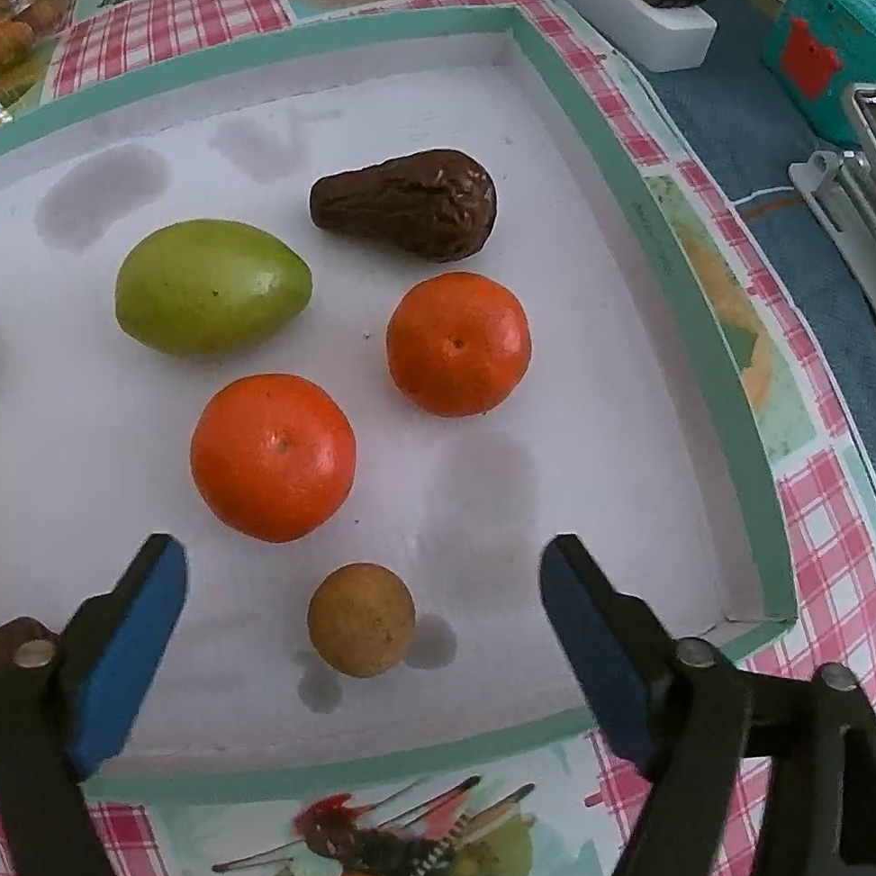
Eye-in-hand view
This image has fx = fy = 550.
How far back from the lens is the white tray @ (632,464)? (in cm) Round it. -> 14
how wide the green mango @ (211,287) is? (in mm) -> 36
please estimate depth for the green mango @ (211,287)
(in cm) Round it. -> 13
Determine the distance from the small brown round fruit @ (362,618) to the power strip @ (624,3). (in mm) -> 280
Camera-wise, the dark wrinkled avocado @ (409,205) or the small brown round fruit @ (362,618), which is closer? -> small brown round fruit
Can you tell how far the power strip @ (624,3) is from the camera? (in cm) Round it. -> 19
